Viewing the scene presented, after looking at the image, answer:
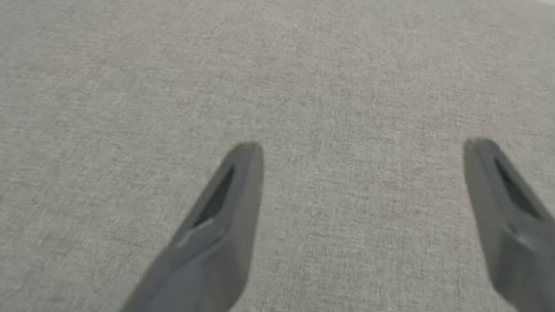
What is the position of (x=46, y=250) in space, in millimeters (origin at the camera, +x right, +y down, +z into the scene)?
(-85, 34, 210)

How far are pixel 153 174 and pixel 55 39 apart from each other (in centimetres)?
12.1

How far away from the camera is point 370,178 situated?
23.1cm

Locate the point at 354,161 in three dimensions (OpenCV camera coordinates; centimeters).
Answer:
(3.6, 0.2, 23.7)

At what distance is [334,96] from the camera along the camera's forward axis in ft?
0.869

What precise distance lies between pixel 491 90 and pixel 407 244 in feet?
0.371

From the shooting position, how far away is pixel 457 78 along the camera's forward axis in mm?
273

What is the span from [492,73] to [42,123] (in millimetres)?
237

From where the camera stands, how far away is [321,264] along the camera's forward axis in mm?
207

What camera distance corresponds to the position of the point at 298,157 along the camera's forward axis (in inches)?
9.38

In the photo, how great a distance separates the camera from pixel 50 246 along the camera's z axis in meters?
0.211

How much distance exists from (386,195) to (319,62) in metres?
0.095

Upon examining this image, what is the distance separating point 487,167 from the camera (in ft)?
0.291

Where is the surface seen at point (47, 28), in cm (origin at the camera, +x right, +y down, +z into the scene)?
(-13.2, -7.5, 30.4)

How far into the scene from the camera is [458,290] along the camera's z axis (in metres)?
0.199

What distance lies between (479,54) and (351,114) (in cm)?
10.0

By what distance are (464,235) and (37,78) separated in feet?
0.730

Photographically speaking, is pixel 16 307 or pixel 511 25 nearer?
pixel 16 307

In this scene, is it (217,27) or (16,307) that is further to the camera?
(217,27)

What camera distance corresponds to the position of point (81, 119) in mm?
253
